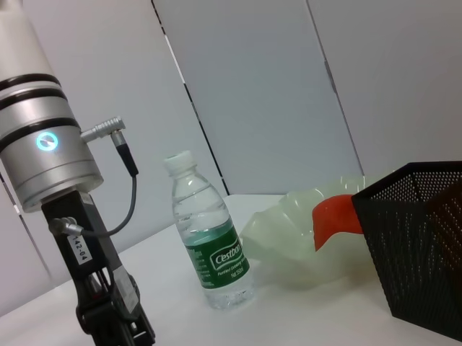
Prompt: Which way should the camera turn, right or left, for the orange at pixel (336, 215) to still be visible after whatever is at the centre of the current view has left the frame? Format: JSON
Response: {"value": "right"}

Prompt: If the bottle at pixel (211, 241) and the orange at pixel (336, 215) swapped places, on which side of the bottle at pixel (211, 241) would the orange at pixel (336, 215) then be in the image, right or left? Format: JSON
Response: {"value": "left"}

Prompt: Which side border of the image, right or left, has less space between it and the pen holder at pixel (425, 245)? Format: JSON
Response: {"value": "right"}

